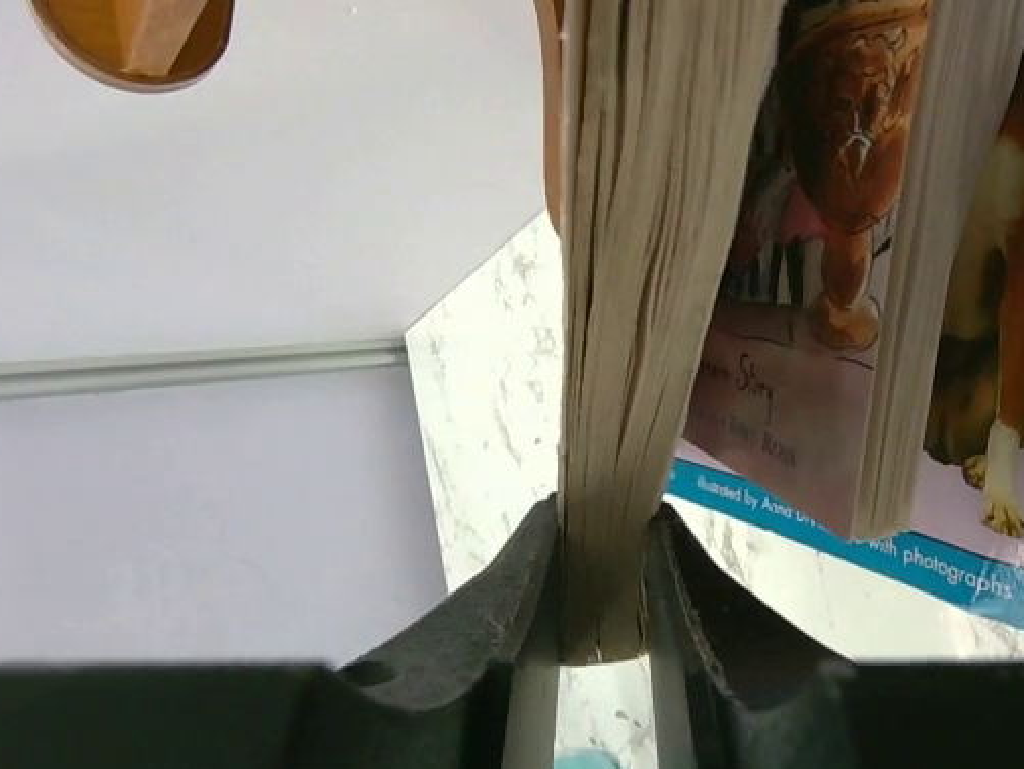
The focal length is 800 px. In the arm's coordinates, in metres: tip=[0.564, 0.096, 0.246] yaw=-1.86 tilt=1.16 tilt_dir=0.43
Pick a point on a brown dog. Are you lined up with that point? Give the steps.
Brown dog: pixel (998, 374)
Going straight down, the gripper lands at: (727, 498)
Offset right in the picture: about 0.042 m
Offset up in the picture: about 0.027 m
Picture right, in the arm's axes = (cos(yaw), sin(yaw)) = (cos(-1.86), sin(-1.86)) = (-0.285, -0.958)
Picture up, in the arm's axes = (-sin(yaw), cos(yaw)) = (0.958, -0.285)
Move = offset right * picture right + offset up * picture up = 0.042 * (-0.285, -0.958) + 0.027 * (0.958, -0.285) = (0.014, -0.048) m
New position = tip + move = (0.564, 0.096) + (0.014, -0.048) = (0.578, 0.048) m
Distance to move = sqrt(0.014^2 + (-0.048)^2) = 0.050 m
Lined up (within 0.02 m)? 0.050 >= 0.02, so no
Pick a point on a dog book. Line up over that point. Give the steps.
Dog book: pixel (773, 457)
Going straight down, the gripper lands at: (727, 498)
Offset right in the picture: about 0.012 m
Offset up in the picture: about 0.010 m
Picture right, in the arm's axes = (cos(yaw), sin(yaw)) = (cos(-1.86), sin(-1.86)) = (-0.285, -0.958)
Picture up, in the arm's axes = (-sin(yaw), cos(yaw)) = (0.958, -0.285)
Move = offset right * picture right + offset up * picture up = 0.012 * (-0.285, -0.958) + 0.010 * (0.958, -0.285) = (0.006, -0.014) m
New position = tip + move = (0.564, 0.096) + (0.006, -0.014) = (0.570, 0.082) m
Distance to move = sqrt(0.006^2 + (-0.014)^2) = 0.015 m
Lined up to begin with (within 0.02 m)? 0.015 < 0.02, so yes
